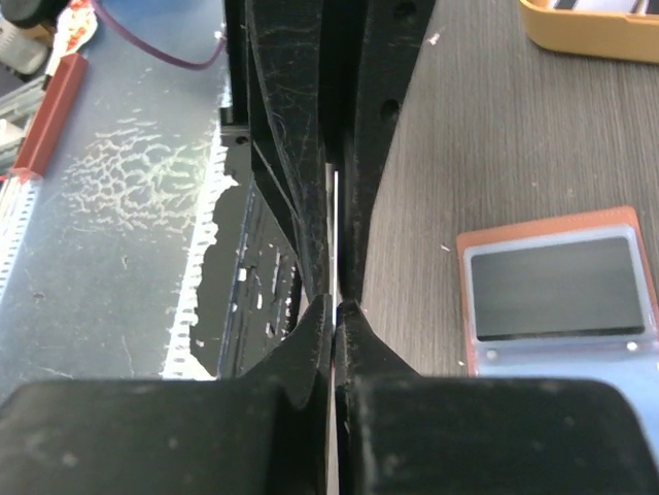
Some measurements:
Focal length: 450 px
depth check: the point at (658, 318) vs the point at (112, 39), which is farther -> the point at (112, 39)
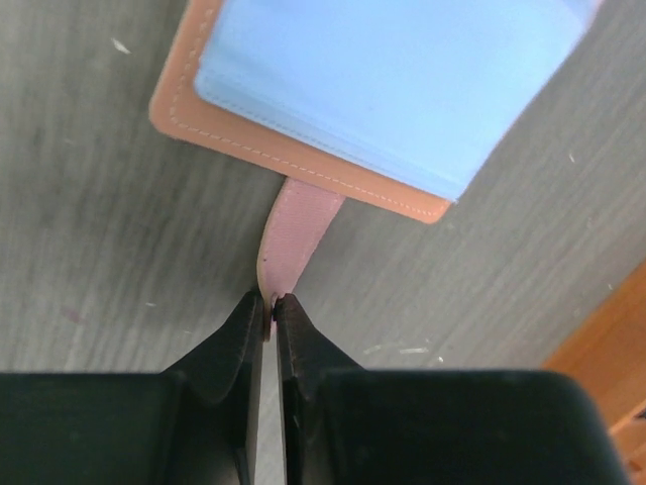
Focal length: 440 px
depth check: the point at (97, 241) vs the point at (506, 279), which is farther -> the point at (506, 279)
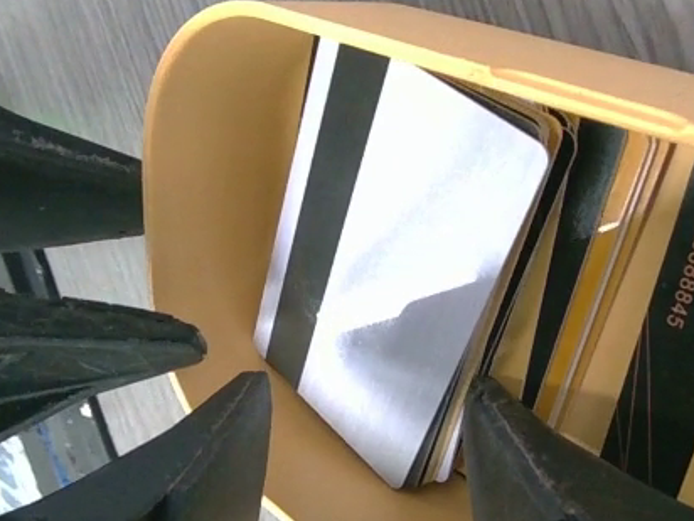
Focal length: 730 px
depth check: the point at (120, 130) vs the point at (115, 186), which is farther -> the point at (120, 130)
